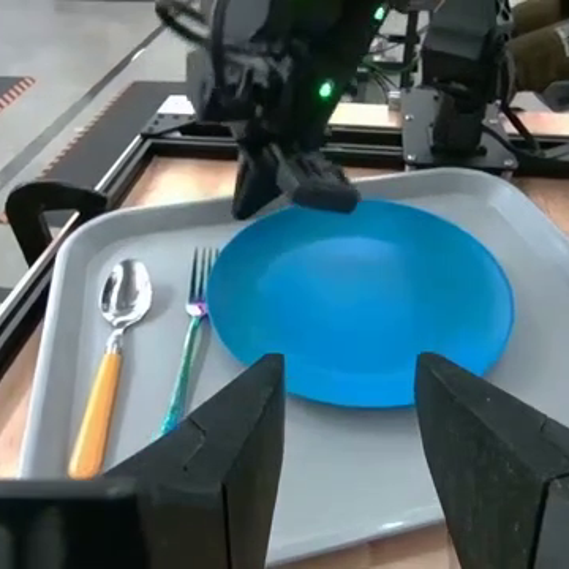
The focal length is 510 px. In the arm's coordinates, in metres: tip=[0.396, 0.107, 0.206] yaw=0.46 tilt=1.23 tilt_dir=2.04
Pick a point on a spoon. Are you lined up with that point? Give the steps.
Spoon: at (106, 367)
Going straight down, the gripper lands: below the picture
Error right in the picture ≈ -0.164 m
Error up in the picture ≈ 0.181 m
Picture right, in the arm's axes = (cos(yaw), sin(yaw)) = (cos(0.46), sin(0.46)) = (0.896, 0.444)
Picture up, in the arm's axes = (-sin(yaw), cos(yaw)) = (-0.444, 0.896)
Move = error right × picture right + error up × picture up = -0.164 × (0.896, 0.444) + 0.181 × (-0.444, 0.896) = (-0.227, 0.089) m
New position = tip + move = (0.396, 0.107) + (-0.227, 0.089) = (0.169, 0.196) m
Length of the move = √((-0.227)² + 0.089²) = 0.244 m
Lined up (within 0.02 m)? 0.244 ≥ 0.02, so no
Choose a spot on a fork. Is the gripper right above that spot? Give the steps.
Fork: at (185, 351)
Going straight down, the gripper lands: below the picture
Error right in the picture ≈ -0.110 m
Error up in the picture ≈ 0.200 m
Picture right, in the arm's axes = (cos(yaw), sin(yaw)) = (cos(0.46), sin(0.46)) = (0.896, 0.444)
Picture up, in the arm's axes = (-sin(yaw), cos(yaw)) = (-0.444, 0.896)
Move = error right × picture right + error up × picture up = -0.110 × (0.896, 0.444) + 0.200 × (-0.444, 0.896) = (-0.187, 0.130) m
New position = tip + move = (0.396, 0.107) + (-0.187, 0.130) = (0.209, 0.237) m
Length of the move = √((-0.187)² + 0.130²) = 0.228 m
Lined up (within 0.02 m)? 0.228 ≥ 0.02, so no
